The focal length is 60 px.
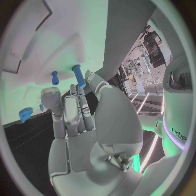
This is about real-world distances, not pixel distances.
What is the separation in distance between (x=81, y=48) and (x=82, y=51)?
0.033 ft

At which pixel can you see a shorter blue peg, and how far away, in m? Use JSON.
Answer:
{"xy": [54, 77], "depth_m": 0.083}

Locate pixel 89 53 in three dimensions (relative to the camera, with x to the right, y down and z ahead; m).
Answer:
(-0.015, -0.081, 0.110)

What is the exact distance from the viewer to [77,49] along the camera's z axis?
0.266ft

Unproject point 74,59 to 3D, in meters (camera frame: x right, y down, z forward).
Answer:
(-0.044, -0.063, 0.099)

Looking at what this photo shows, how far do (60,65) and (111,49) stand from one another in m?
0.139

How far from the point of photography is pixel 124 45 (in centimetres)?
14.4

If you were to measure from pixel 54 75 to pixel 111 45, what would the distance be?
0.151m

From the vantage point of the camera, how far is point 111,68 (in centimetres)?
30.9

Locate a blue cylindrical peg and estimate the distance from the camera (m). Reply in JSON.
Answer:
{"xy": [79, 75], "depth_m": 0.113}

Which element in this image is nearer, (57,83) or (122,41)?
(57,83)

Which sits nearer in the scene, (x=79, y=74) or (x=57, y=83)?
(x=57, y=83)

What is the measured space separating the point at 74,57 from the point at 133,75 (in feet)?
13.237

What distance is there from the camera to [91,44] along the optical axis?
0.291ft

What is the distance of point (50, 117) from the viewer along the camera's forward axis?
0.643 m

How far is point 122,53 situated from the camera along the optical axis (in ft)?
0.642

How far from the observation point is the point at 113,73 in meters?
0.454

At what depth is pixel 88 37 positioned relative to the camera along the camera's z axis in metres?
0.072
